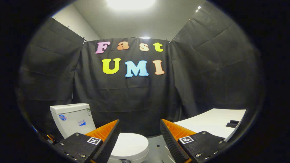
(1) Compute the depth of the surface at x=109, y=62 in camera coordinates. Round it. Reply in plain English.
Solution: I'd estimate 4 ft.
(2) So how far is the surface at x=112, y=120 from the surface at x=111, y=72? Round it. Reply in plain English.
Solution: Somewhere around 3 ft.
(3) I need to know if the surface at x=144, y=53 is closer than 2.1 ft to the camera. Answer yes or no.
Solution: No
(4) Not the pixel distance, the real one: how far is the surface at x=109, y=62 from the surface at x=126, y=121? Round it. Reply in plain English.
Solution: Just about 4 ft.
